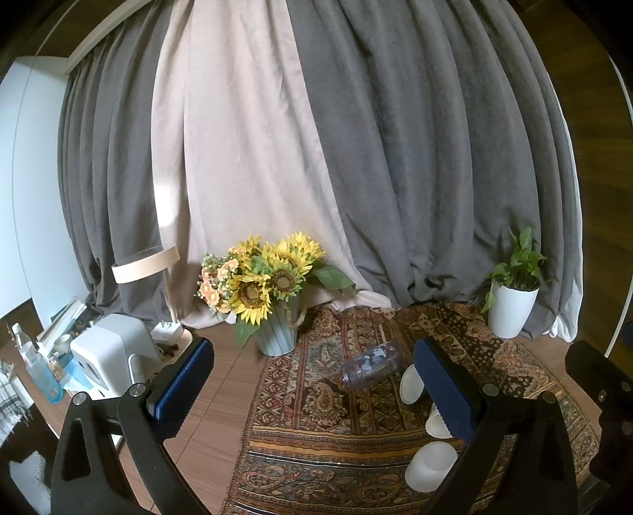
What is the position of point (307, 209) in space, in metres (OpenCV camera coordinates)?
(-0.013, -0.138, 0.554)

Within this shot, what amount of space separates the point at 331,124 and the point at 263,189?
0.231 m

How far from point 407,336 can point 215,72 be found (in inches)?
33.22

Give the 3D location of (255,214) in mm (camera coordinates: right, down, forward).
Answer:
(-140, -133, 574)

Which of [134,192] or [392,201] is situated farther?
[134,192]

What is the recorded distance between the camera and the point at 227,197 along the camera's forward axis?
0.546 m

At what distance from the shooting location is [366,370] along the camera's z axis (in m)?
0.418

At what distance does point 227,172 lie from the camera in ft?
1.729

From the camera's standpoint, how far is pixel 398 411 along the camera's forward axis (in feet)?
1.198

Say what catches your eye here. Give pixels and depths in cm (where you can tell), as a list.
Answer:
- clear water bottle (34, 365)
- wooden table (222, 380): 47.8 cm
- round-headed lamp (144, 264): 41.8 cm
- white appliance (111, 353): 29.8 cm

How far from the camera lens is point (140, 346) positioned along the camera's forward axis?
368 mm

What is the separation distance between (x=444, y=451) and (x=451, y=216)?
47.1cm

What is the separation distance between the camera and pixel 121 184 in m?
0.547

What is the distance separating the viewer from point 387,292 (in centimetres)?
67.8

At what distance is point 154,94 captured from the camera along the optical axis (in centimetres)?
44.3

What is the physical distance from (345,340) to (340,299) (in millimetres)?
128

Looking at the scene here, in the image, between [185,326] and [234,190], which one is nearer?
[234,190]

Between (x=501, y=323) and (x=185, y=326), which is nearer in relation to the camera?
(x=501, y=323)
